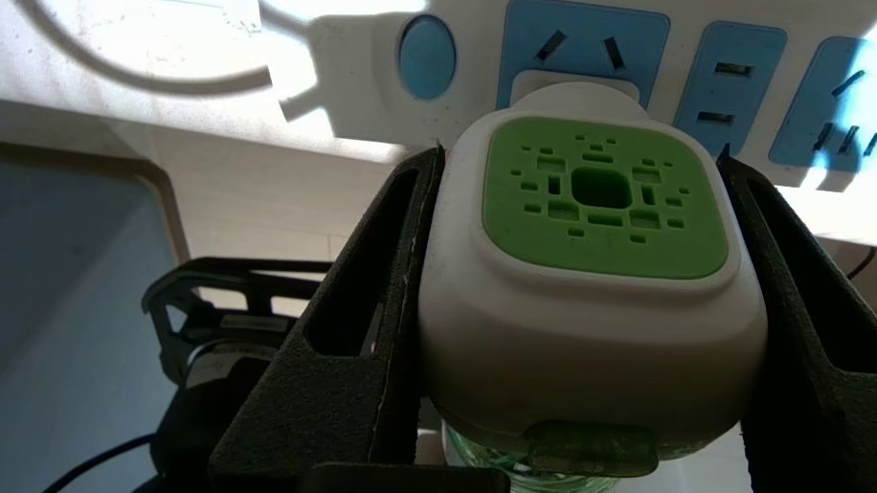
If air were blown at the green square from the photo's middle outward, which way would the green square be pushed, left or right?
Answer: right
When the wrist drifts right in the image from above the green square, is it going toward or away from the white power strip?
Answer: toward
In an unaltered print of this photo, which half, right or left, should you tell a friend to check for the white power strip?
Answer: right
